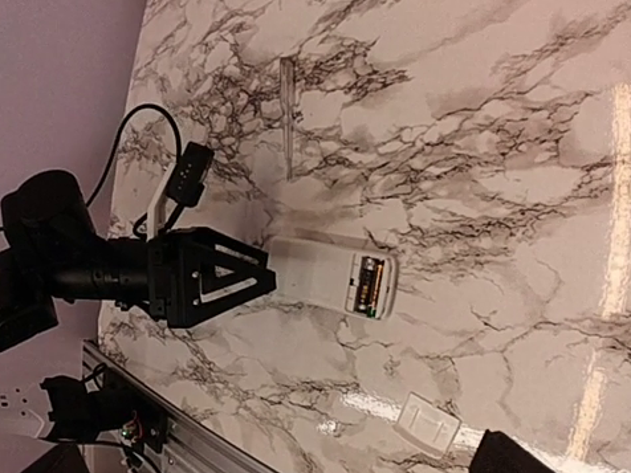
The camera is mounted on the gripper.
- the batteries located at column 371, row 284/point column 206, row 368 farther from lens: point column 206, row 368
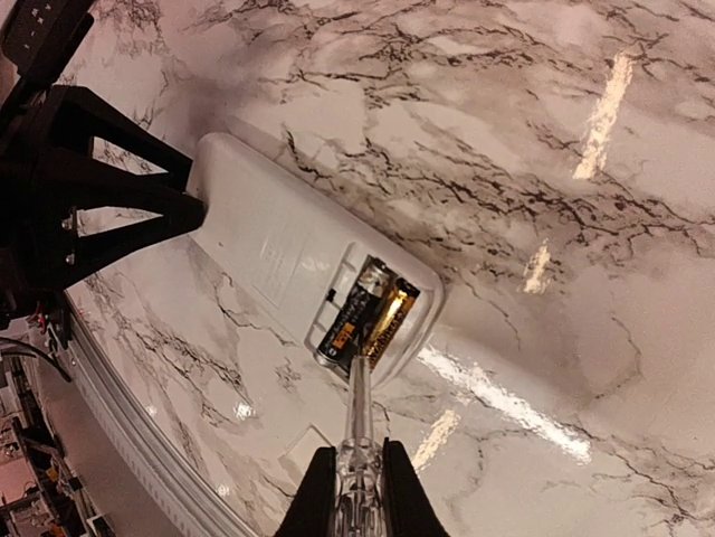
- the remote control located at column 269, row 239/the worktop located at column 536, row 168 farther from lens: remote control
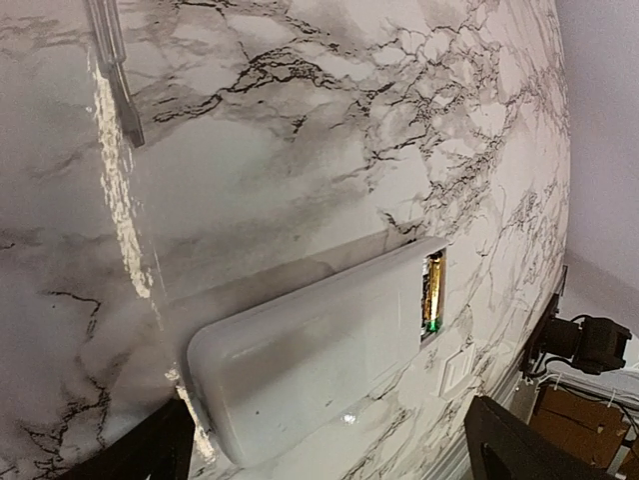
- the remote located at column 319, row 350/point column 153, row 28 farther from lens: remote located at column 319, row 350
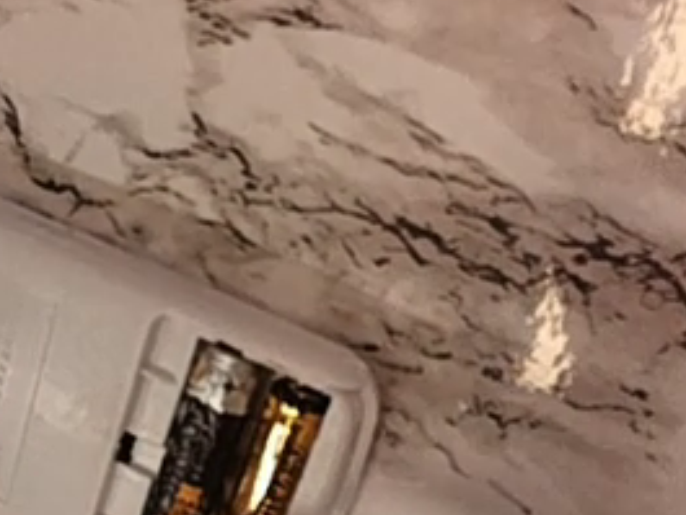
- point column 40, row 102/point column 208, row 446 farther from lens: point column 40, row 102
